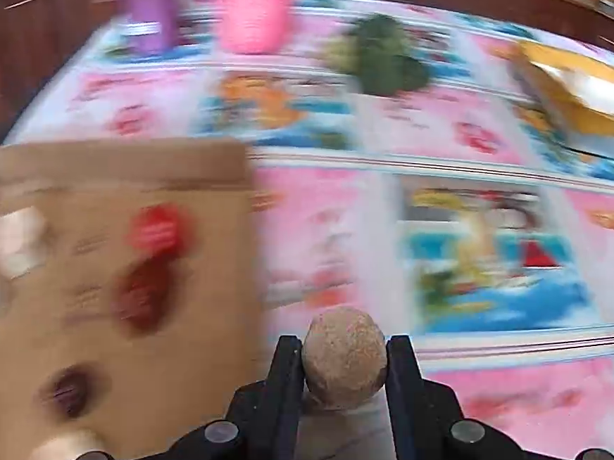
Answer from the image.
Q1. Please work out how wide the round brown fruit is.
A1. ~0.022 m

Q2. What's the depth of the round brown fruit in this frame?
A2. ~0.106 m

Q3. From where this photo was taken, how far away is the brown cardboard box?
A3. ~0.181 m

